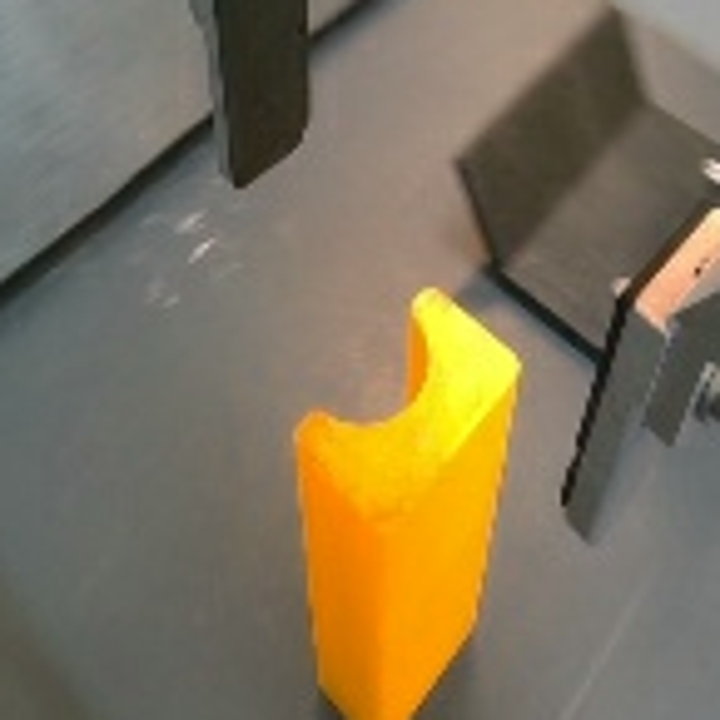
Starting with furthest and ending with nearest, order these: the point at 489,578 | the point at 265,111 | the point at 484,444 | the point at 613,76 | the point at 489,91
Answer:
the point at 489,91, the point at 613,76, the point at 489,578, the point at 484,444, the point at 265,111

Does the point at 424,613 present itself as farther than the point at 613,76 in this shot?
No

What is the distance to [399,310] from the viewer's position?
12.89 inches

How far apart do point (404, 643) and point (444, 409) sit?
0.179ft

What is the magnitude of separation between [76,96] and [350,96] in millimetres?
131

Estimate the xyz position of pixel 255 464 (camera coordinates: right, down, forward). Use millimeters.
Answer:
(-39, 29, 290)

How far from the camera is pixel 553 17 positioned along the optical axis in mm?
434

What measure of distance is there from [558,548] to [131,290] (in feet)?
0.634

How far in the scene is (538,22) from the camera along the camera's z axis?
43.1 cm

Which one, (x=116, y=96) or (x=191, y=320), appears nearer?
(x=191, y=320)

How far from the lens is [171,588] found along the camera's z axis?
10.40 inches

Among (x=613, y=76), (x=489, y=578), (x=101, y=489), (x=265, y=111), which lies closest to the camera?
(x=265, y=111)

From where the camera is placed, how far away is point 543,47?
42.0 centimetres

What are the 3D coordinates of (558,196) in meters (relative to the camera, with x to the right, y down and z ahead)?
(0.087, -0.053, 0.347)

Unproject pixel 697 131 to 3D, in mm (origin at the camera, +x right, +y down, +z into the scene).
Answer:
(159, -80, 372)

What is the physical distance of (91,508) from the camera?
28.0 cm

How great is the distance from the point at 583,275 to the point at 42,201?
229 millimetres

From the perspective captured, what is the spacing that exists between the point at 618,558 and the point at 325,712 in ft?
0.359

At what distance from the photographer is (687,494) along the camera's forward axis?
0.922 feet

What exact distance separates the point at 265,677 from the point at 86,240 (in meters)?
0.180

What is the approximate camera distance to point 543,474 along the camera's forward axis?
286 mm

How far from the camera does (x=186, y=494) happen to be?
0.283 m

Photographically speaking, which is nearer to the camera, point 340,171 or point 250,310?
point 250,310
